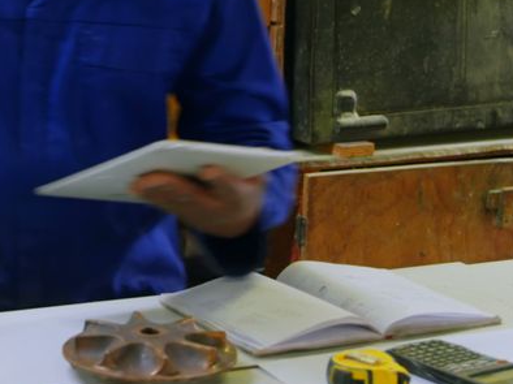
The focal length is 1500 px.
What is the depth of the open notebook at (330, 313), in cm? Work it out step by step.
Edge pixels: (164, 300), (499, 322)
Physical span ≈ 36.6 cm
Span in the image = √((499 − 164)² + (322 − 300)²) = 336 px
Depth = focal length × physical span / span in the image = 1500 × 36.6 / 336 = 163.4 cm
